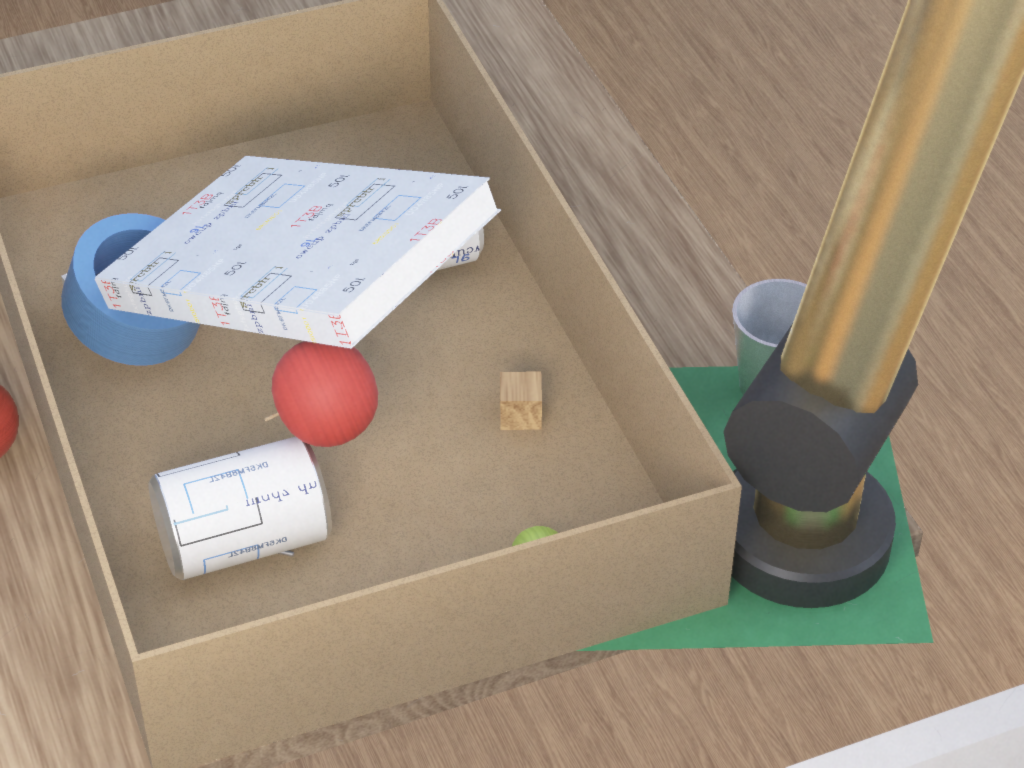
the block located at x=520, y=401 depth from viewpoint: 1.57 m
the book located at x=299, y=248 z distance from camera: 1.50 m
point x=731, y=387 z-depth: 1.62 m
camera-to-point x=771, y=598 distance: 1.47 m
the can located at x=240, y=507 camera distance: 1.44 m
range to point x=844, y=648: 2.61 m
point-to-point distance the can located at x=240, y=507–the book located at x=299, y=248: 0.19 m
est. distance the block located at x=520, y=401 to point x=854, y=585: 0.28 m
